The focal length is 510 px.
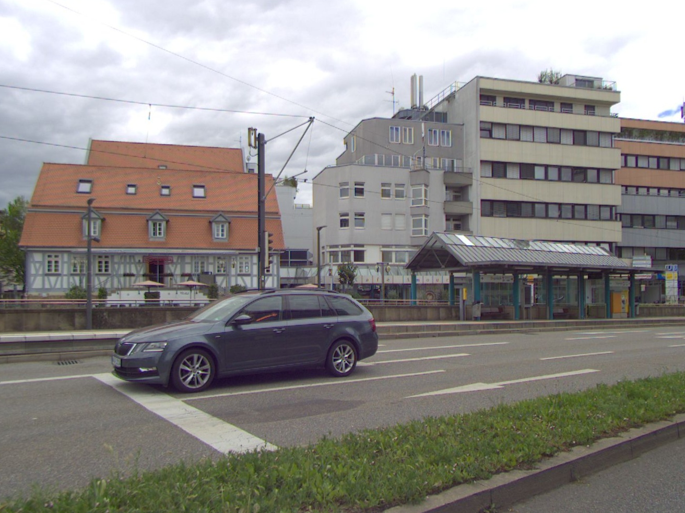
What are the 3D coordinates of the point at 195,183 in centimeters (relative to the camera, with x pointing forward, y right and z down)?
(4198, -1215, -577)

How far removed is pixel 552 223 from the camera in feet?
181

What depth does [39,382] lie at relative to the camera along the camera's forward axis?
26.4 feet

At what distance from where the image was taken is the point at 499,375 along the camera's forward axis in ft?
29.1

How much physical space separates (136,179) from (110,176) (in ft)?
6.39

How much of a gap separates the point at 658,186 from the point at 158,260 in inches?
2555

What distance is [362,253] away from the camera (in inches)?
1971

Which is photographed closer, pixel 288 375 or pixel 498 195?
pixel 288 375

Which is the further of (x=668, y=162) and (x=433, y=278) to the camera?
(x=668, y=162)

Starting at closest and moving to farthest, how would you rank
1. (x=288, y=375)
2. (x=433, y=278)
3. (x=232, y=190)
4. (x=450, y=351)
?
1. (x=288, y=375)
2. (x=450, y=351)
3. (x=232, y=190)
4. (x=433, y=278)

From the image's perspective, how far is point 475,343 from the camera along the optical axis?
46.5 ft

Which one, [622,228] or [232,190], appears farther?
[622,228]

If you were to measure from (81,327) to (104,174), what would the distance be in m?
27.9

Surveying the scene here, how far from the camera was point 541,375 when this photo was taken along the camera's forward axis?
28.9ft

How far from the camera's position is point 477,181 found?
5289 cm

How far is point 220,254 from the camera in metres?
38.3

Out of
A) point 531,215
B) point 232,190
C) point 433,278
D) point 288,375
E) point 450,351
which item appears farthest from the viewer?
point 531,215

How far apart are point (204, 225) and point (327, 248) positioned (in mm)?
15118

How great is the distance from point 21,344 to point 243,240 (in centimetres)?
2559

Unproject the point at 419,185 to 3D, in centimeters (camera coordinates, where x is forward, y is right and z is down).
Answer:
(5119, 747, -662)

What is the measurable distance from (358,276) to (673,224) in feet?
142

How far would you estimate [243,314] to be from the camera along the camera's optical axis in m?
8.94

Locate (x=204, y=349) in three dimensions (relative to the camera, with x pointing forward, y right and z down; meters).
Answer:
(7.39, -2.02, 1.32)
